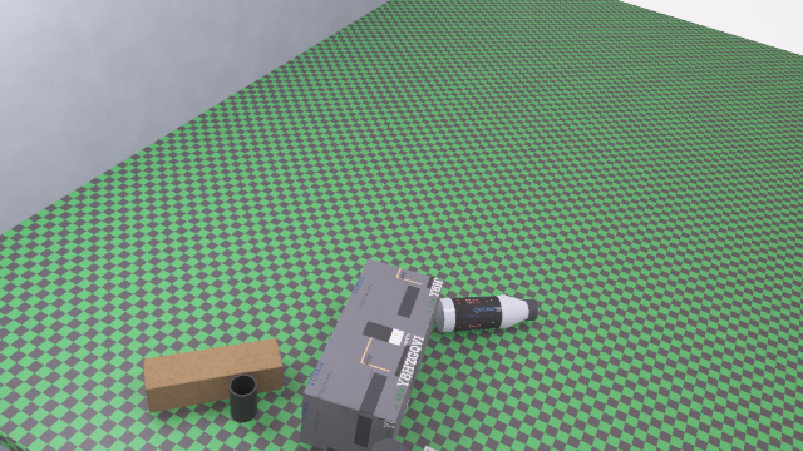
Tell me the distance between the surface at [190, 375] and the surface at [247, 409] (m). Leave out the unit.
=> 0.075
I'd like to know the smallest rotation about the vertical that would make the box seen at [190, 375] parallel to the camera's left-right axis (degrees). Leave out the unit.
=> 18
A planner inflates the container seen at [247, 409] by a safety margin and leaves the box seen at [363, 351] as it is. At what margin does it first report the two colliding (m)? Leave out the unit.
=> 0.060
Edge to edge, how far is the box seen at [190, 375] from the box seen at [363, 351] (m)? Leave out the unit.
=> 0.047
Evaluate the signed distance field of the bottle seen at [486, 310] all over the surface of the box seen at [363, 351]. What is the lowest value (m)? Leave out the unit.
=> 0.007
